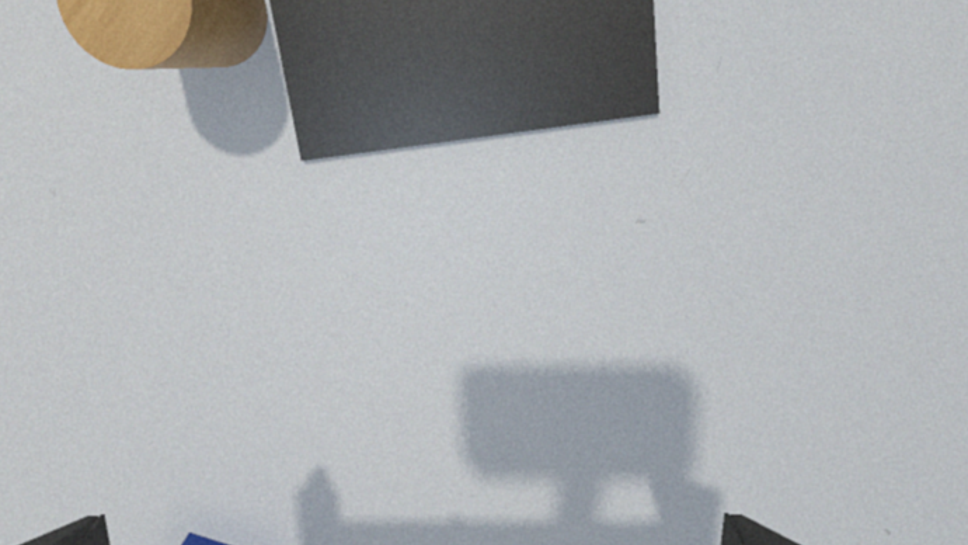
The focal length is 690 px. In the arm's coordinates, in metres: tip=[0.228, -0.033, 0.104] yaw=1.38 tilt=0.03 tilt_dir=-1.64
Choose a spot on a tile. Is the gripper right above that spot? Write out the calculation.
Tile: at (459, 30)
Where the gripper would land: (448, 312)
Error right in the image ≈ 0.004 m
Error up in the image ≈ 0.088 m
Image right, in the arm's axes = (cos(yaw), sin(yaw)) = (cos(1.38), sin(1.38)) = (0.190, 0.982)
Image up, in the arm's axes = (-sin(yaw), cos(yaw)) = (-0.982, 0.190)
Move = error right × image right + error up × image up = 0.004 × (0.190, 0.982) + 0.088 × (-0.982, 0.190) = (-0.086, 0.021) m
New position = tip + move = (0.228, -0.033) + (-0.086, 0.021) = (0.142, -0.012) m
Length of the move = √((-0.086)² + 0.021²) = 0.089 m
Lined up (within 0.02 m)? 0.089 ≥ 0.02, so no
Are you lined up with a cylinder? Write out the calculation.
Cylinder: at (156, 2)
Where the gripper would land: (448, 312)
Error right in the image ≈ -0.061 m
Error up in the image ≈ 0.092 m
Image right, in the arm's axes = (cos(yaw), sin(yaw)) = (cos(1.38), sin(1.38)) = (0.190, 0.982)
Image up, in the arm's axes = (-sin(yaw), cos(yaw)) = (-0.982, 0.190)
Move = error right × image right + error up × image up = -0.061 × (0.190, 0.982) + 0.092 × (-0.982, 0.190) = (-0.102, -0.042) m
New position = tip + move = (0.228, -0.033) + (-0.102, -0.042) = (0.126, -0.075) m
Length of the move = √((-0.102)² + (-0.042)²) = 0.110 m
Lined up (within 0.02 m)? 0.110 ≥ 0.02, so no
